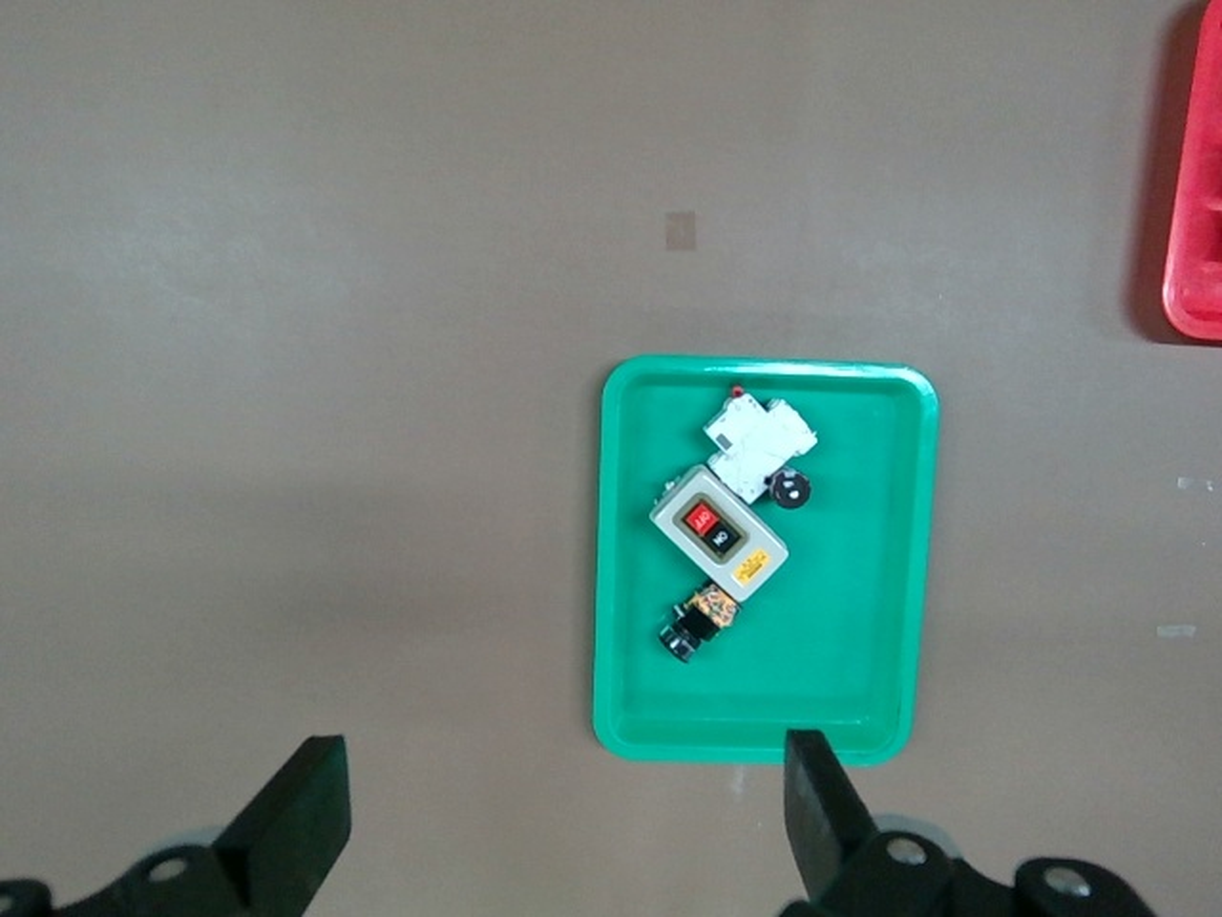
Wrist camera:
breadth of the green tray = 26.2 cm
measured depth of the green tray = 62.4 cm
